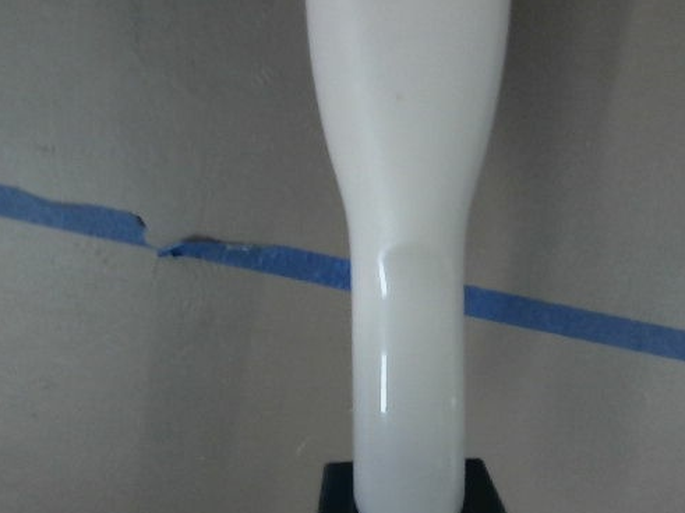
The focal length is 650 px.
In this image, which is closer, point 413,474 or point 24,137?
point 413,474

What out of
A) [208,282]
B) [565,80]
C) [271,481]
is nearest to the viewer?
[565,80]

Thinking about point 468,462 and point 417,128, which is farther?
point 468,462

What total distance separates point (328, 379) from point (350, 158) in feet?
0.32

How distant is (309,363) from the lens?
20.9 centimetres

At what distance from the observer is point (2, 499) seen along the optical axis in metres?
0.23

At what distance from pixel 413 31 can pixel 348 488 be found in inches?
3.82

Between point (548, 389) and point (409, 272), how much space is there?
0.10m

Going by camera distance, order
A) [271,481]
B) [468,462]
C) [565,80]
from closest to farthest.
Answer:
[468,462] → [565,80] → [271,481]

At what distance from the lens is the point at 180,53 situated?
0.596 feet

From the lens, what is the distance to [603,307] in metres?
0.20

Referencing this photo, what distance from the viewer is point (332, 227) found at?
7.65 inches

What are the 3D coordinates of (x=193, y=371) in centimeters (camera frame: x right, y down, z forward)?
(-4.9, 3.8, 21.2)

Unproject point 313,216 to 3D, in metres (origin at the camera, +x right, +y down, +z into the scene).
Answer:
(-0.009, -0.012, 0.194)

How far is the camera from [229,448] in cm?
22.0

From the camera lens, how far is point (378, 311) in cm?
13.2

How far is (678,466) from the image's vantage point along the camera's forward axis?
21.3 centimetres

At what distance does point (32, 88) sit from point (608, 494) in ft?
0.73

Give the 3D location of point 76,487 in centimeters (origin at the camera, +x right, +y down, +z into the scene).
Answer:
(-9.4, 8.2, 22.9)

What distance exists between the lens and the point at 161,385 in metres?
0.21

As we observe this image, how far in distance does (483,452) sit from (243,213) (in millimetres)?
112

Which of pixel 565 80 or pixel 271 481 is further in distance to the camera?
pixel 271 481
